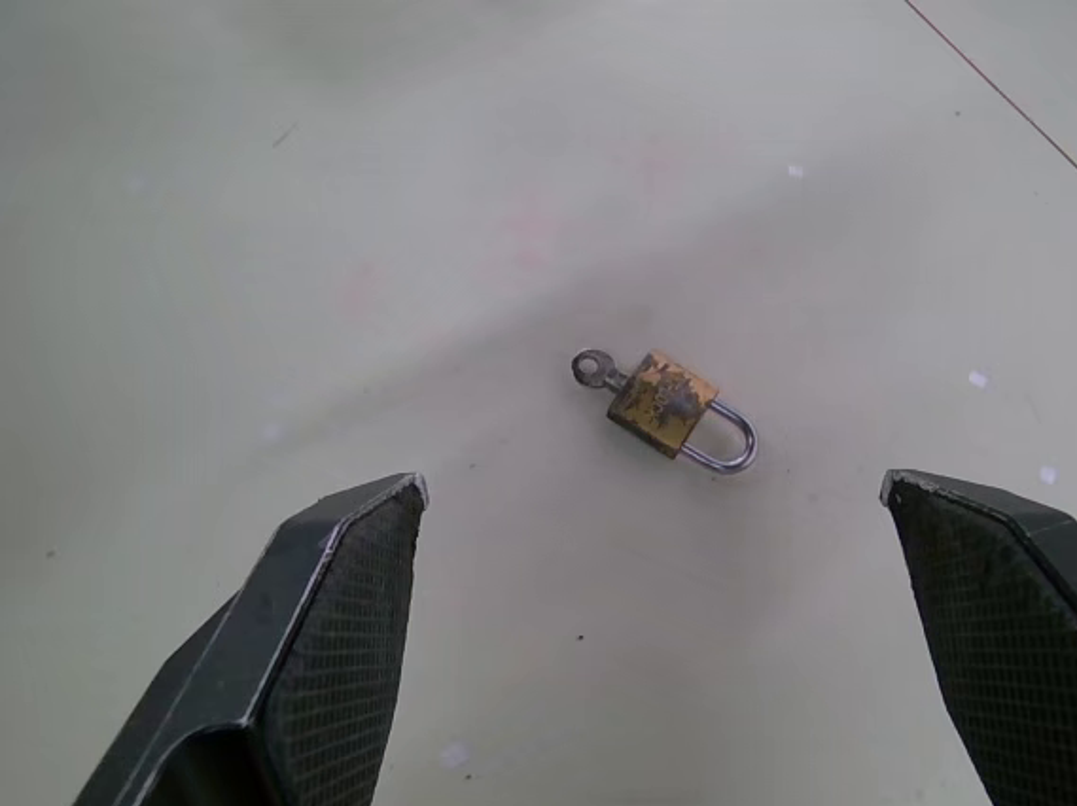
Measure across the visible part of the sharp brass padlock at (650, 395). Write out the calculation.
Real size ≈ 5.6 cm
Opposite edges: (583, 352), (751, 460)
Apparent size = √((751 - 583)² + (460 - 352)²) = 200 px
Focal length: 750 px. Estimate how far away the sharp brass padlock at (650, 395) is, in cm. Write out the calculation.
Depth = focal length · real size / apparent size = 750 · 5.6 / 200 = 21.0 cm
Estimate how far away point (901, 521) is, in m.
0.099
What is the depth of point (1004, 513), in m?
0.076
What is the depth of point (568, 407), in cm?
20.6
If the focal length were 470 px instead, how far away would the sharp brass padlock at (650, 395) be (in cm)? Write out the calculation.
Depth = focal length · real size / apparent size = 470 · 5.6 / 200 = 13.2 cm
